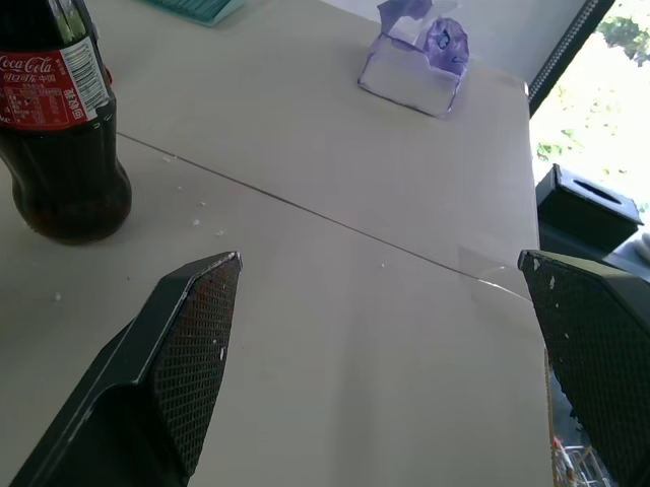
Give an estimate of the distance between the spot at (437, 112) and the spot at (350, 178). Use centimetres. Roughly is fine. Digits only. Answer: 18
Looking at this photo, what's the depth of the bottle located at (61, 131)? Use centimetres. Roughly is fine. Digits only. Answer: 18
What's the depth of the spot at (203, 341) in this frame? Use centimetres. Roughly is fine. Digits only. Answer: 8
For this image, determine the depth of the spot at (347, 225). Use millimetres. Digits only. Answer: 308
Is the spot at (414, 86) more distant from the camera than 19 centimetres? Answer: yes
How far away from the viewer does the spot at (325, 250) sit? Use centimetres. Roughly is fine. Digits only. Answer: 29
